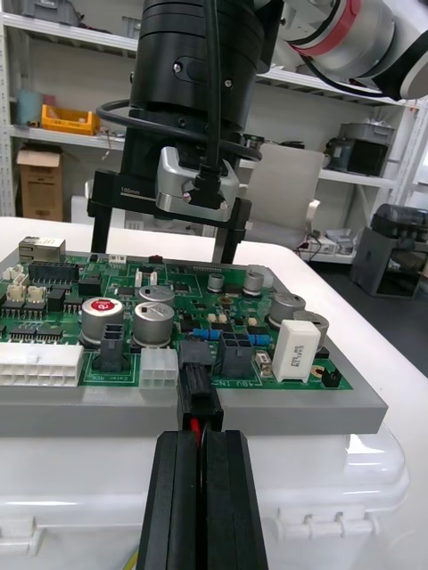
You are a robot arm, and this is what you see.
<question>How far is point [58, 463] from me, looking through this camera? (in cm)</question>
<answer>It's roughly 13.2 cm from the lens.</answer>
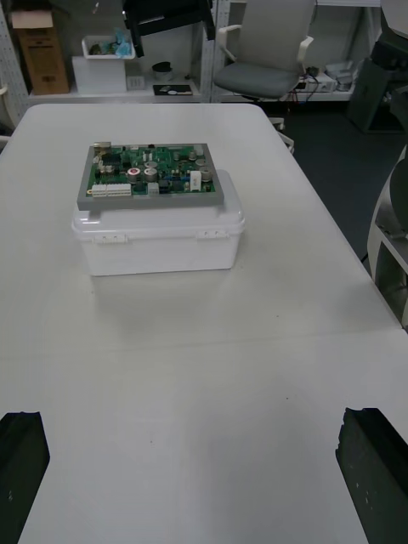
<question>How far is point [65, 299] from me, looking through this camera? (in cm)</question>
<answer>It's roughly 50.5 cm from the lens.</answer>
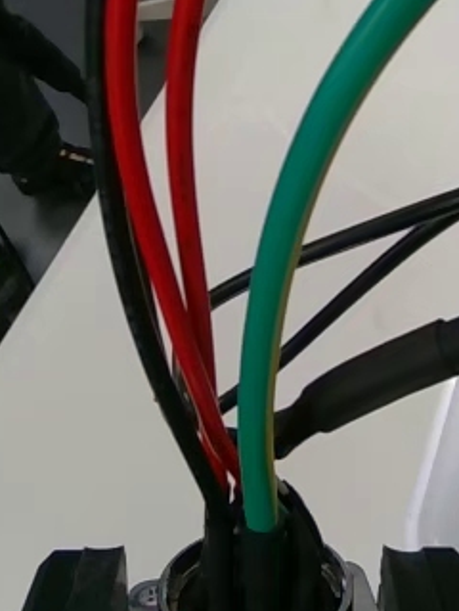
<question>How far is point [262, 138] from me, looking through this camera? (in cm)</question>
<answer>It's roughly 45.5 cm from the lens.</answer>
